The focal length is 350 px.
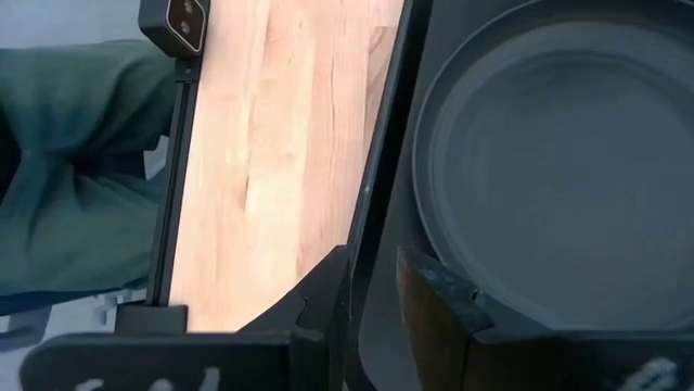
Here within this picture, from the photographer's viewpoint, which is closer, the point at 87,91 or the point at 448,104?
the point at 448,104

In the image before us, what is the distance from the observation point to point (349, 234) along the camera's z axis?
0.267 m

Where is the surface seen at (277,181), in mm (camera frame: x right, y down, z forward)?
(-56, -13, 288)

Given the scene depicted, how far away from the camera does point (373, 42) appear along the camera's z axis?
11.72 inches

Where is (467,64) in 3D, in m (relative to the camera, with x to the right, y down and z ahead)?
(0.094, -0.102, 0.268)

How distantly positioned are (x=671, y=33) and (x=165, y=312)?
0.435 metres

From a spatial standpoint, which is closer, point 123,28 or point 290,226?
point 290,226

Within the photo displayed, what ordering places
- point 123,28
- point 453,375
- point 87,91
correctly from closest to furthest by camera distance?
point 453,375 → point 87,91 → point 123,28

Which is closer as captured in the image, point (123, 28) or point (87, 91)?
point (87, 91)

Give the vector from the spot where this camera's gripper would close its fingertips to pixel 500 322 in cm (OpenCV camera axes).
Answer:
(1.7, 0.3, -4.7)

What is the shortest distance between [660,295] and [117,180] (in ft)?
2.358

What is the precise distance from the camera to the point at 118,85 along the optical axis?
1.848 ft

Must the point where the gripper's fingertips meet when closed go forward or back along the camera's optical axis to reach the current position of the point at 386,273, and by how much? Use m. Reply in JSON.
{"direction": "forward", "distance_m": 0.152}

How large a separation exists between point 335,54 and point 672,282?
11.68 inches

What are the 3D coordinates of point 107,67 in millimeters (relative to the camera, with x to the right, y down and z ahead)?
(-381, -209, 561)

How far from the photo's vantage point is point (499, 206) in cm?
25.7

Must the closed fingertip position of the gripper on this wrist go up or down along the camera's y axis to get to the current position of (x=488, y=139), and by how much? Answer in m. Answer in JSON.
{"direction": "up", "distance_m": 0.063}

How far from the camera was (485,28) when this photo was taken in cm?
25.6

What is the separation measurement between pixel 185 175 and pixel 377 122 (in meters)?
0.168

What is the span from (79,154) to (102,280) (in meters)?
0.210

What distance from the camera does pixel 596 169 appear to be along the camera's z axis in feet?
0.824

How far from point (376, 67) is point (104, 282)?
53.9cm

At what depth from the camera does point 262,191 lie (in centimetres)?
28.8

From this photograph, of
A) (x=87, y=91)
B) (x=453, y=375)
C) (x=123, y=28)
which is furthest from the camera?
(x=123, y=28)

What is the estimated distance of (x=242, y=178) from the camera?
29.2 cm

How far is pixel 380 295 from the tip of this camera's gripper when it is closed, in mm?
160

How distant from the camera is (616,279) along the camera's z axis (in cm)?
23.9
